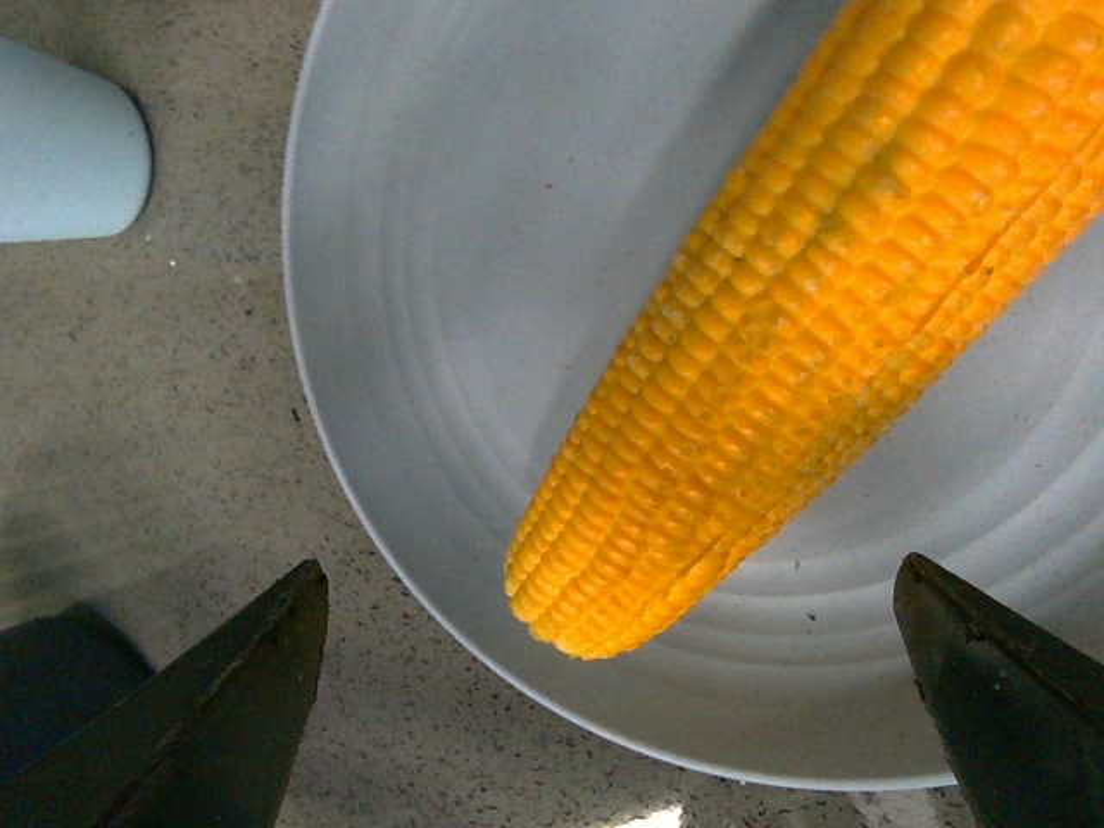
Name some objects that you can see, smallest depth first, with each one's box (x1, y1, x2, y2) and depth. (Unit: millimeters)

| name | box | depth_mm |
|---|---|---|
| yellow corn cob | [505, 0, 1104, 659] | 94 |
| white plate | [285, 0, 1104, 790] | 178 |
| light blue cup | [0, 38, 152, 243] | 225 |

